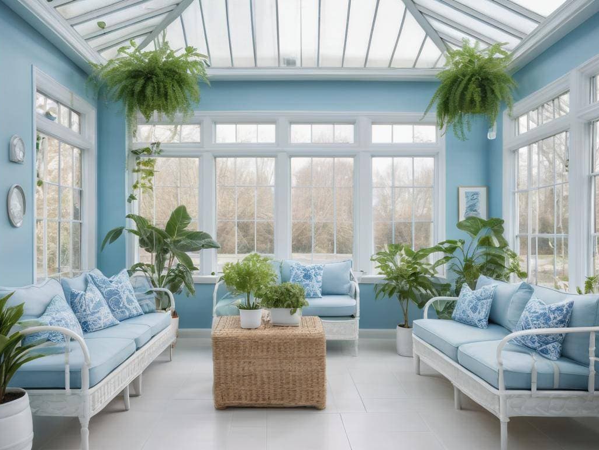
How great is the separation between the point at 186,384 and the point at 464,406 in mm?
2306

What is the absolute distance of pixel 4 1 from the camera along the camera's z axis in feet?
11.8

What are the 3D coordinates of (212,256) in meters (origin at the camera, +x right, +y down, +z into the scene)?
(-1.08, 0.39, 5.81)

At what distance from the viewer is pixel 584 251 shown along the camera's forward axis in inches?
153

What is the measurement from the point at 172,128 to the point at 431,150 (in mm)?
3214

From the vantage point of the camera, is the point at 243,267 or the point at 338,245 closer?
the point at 243,267

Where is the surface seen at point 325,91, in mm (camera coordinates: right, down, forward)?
(320, -1635, 5673)

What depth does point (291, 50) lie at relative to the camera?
5364mm

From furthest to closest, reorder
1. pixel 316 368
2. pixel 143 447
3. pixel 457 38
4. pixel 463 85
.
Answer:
pixel 457 38, pixel 463 85, pixel 316 368, pixel 143 447

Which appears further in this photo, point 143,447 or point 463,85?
point 463,85

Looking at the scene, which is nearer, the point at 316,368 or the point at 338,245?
the point at 316,368

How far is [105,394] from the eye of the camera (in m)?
2.95

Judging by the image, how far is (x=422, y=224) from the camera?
5.82m

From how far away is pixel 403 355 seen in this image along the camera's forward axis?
4.98m

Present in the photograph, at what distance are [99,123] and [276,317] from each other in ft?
11.6

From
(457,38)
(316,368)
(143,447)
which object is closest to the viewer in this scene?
(143,447)

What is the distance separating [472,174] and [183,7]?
12.5 feet

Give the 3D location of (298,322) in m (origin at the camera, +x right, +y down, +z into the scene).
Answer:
(-0.01, 0.76, 3.64)

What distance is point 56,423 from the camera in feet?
10.7

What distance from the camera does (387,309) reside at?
571cm

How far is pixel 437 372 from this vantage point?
14.6 feet

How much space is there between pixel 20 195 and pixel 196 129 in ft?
7.87

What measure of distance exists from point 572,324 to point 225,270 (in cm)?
249
